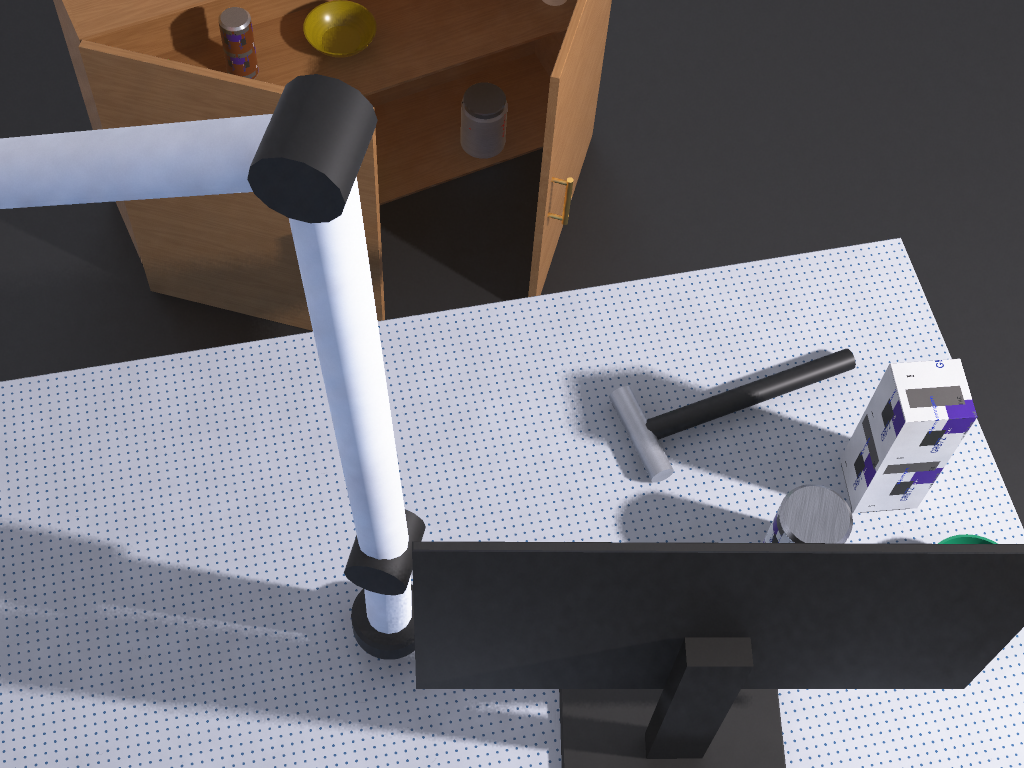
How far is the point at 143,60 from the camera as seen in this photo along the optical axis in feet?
7.062

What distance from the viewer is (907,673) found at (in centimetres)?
133.1

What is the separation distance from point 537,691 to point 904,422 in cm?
44.9

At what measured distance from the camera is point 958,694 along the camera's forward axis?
1.517 m

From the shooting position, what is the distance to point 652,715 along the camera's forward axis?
4.659ft

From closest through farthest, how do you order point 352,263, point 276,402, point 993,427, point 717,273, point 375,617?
point 352,263, point 375,617, point 276,402, point 717,273, point 993,427

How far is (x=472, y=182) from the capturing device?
287.6 cm

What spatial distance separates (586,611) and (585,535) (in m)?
0.400

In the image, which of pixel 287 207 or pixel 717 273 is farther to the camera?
pixel 717 273

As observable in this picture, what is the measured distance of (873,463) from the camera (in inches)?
60.40

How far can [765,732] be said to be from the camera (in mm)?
1478

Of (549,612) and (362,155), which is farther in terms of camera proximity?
(549,612)

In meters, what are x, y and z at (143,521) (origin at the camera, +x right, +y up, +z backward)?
(-0.387, -0.145, -1.571)

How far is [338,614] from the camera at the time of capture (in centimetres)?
152.9

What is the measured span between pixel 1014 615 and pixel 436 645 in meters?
0.473

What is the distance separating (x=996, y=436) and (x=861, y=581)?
1621 millimetres

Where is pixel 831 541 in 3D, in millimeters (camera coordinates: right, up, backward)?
(315, -155, -1475)
